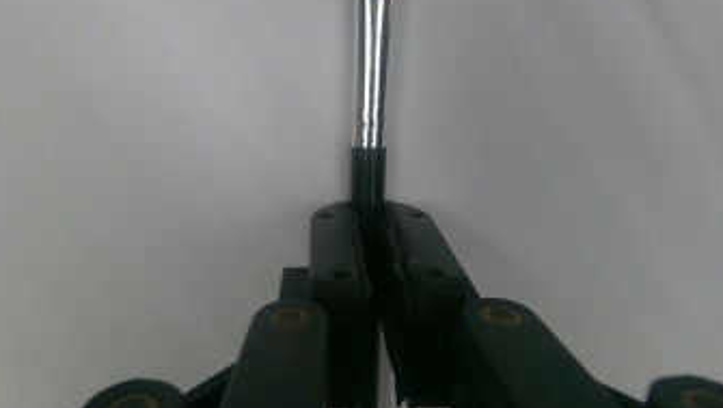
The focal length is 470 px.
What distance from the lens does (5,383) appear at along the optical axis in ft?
0.378

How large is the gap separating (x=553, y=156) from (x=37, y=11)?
4.61 inches

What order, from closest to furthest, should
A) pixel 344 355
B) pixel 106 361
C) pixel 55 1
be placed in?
pixel 344 355
pixel 55 1
pixel 106 361

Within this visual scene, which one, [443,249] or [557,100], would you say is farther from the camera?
[557,100]

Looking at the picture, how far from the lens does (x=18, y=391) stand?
4.57 inches

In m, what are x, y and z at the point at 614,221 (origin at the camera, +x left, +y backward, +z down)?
(-0.058, -0.113, 0.004)

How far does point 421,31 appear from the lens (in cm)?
10.1

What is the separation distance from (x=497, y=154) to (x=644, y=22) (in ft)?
0.130

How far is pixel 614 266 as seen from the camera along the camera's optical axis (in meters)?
0.115

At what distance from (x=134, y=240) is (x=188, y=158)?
2.5cm

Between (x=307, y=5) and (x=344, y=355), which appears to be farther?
(x=307, y=5)

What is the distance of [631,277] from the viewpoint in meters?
0.116

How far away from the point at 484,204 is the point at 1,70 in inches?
4.43

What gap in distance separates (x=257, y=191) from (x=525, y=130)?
2.42 inches

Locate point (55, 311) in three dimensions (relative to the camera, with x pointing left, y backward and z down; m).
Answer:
(0.077, -0.111, 0.027)

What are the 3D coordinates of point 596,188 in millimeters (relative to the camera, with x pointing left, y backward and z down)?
(-53, -111, -3)

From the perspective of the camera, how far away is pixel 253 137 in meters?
0.104

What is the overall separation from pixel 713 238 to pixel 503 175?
0.170 feet

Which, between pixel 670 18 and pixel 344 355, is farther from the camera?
pixel 670 18

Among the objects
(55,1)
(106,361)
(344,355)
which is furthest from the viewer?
(106,361)

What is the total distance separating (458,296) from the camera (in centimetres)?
7.2

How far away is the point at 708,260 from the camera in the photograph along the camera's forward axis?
0.116 meters

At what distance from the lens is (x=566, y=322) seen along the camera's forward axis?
0.118 metres
